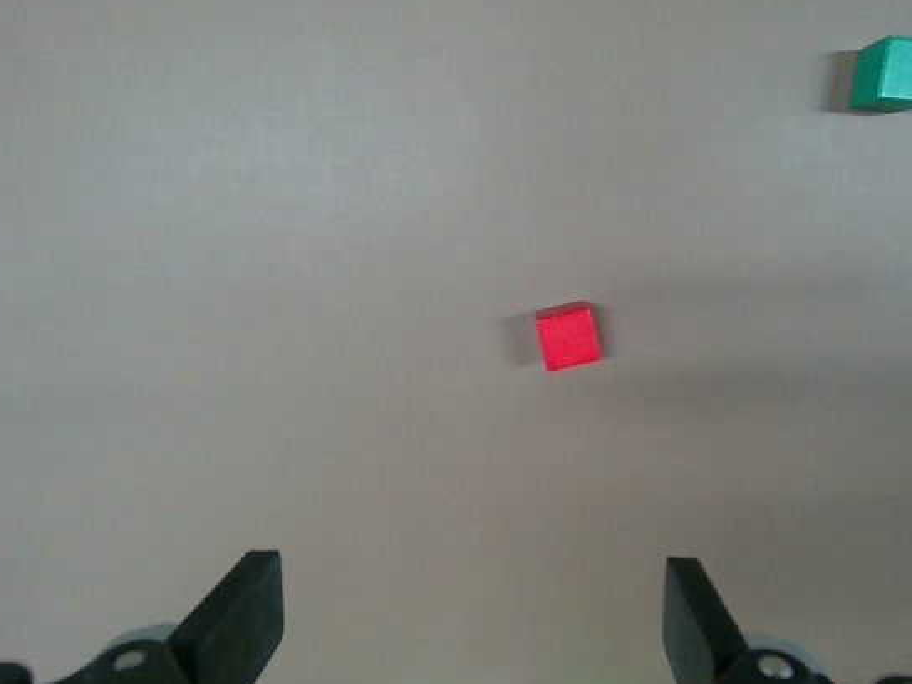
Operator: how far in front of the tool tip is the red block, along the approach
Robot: Looks like 42.2 cm.
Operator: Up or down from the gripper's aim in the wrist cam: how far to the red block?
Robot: 4.8 cm up.
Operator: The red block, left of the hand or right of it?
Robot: Right, as far as I can tell.
